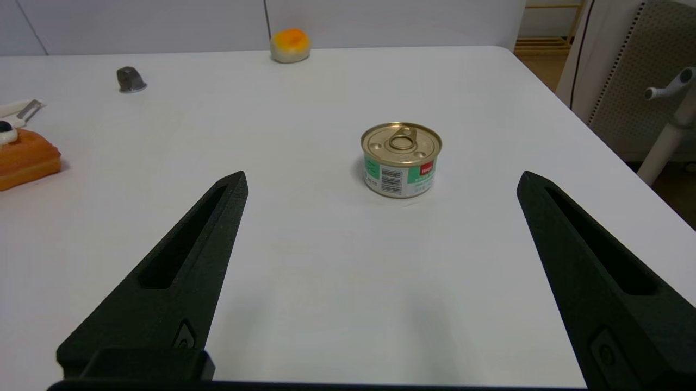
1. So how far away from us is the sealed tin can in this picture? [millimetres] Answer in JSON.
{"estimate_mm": 296}
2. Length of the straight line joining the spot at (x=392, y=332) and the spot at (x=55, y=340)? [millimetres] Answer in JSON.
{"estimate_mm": 220}
